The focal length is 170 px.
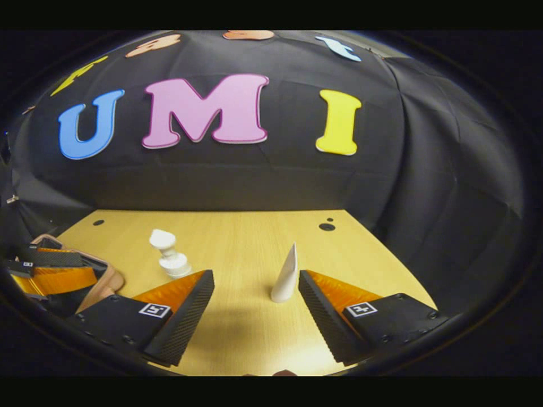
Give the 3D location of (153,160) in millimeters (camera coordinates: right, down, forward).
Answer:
(-366, -167, 426)

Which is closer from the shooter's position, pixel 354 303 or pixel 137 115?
pixel 354 303

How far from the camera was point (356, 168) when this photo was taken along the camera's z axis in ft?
1.899

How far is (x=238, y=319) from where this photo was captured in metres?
0.212

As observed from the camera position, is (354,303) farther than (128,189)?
No

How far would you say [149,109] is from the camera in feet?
1.058

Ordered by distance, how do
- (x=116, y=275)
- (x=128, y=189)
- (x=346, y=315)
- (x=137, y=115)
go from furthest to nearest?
(x=128, y=189) → (x=137, y=115) → (x=116, y=275) → (x=346, y=315)

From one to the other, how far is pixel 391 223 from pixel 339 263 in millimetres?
507

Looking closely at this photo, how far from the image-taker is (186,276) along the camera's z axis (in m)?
0.117

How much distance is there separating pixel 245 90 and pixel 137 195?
1.801ft

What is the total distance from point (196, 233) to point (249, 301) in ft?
0.955

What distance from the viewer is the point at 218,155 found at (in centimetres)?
47.3

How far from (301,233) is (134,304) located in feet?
1.571

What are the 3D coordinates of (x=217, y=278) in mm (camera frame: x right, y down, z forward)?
(-107, 172, 305)

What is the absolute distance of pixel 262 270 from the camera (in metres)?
0.341

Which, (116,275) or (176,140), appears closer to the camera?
(116,275)

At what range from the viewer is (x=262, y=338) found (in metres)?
0.177

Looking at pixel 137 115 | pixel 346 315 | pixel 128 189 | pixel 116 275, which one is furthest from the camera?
pixel 128 189

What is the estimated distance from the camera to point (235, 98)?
37.9cm

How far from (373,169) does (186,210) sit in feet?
2.470

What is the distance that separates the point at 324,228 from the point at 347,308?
489 mm

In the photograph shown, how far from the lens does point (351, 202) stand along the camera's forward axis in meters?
0.670

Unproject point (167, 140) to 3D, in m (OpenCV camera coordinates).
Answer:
(-0.300, -0.224, 0.402)
